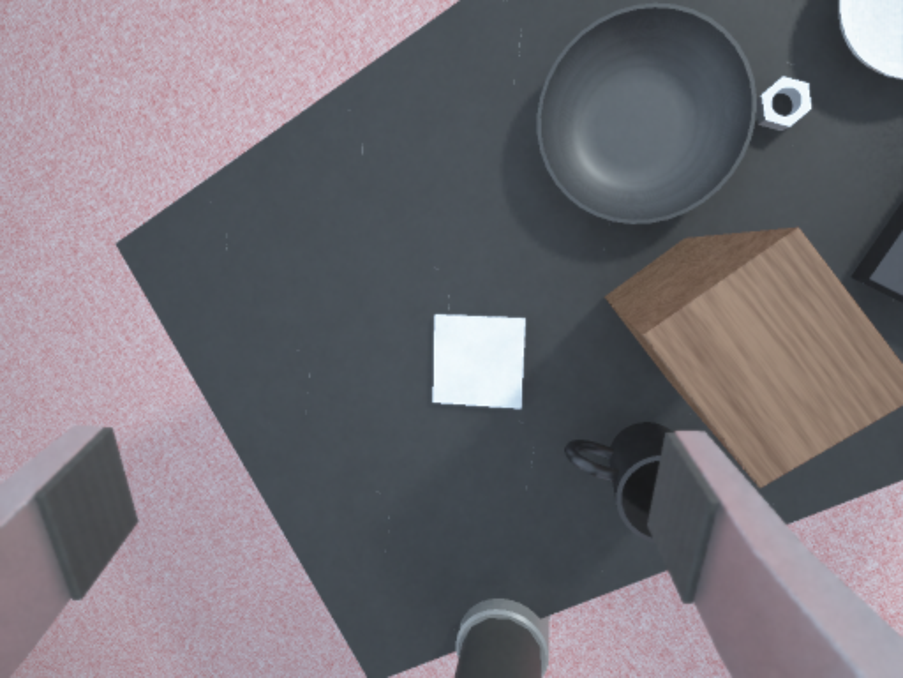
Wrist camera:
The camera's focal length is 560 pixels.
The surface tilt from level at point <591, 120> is 2°.
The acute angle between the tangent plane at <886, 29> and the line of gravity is 90°.
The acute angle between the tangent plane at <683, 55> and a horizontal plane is 35°.
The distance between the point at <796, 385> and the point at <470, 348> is 28.7 cm.
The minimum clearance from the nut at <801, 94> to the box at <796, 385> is 10.1 cm.
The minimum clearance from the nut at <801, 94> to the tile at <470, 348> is 24.0 cm.
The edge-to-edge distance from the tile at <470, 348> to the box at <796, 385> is 7.1 cm.
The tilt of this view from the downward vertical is 14°.
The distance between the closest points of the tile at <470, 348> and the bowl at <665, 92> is 10.6 cm.
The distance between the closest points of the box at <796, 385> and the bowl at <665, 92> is 2.0 cm.
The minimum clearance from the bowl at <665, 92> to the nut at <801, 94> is 1.7 cm.
